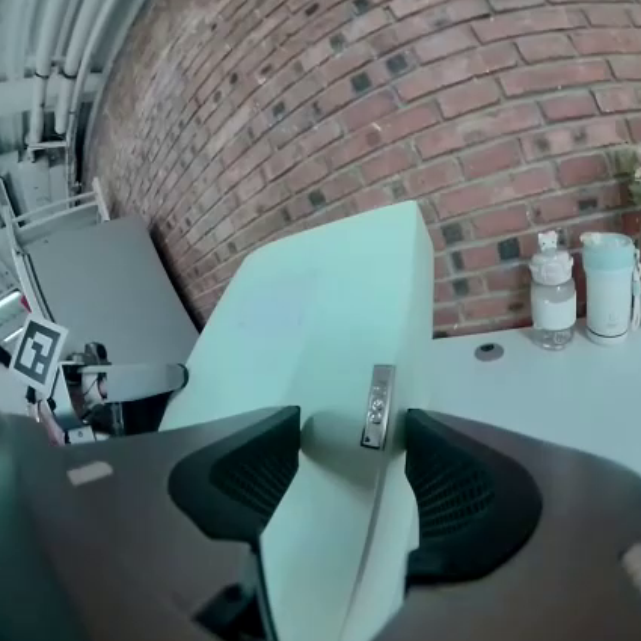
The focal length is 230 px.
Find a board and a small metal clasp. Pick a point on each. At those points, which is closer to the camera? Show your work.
Board: pixel (318, 309), depth ≈ 12.6 cm
Small metal clasp: pixel (380, 409), depth ≈ 8.8 cm
Compare the depths: 8.8 < 12.6
Closer: small metal clasp
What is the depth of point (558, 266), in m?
0.271
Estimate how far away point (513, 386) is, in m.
0.310
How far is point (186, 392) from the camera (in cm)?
15.5
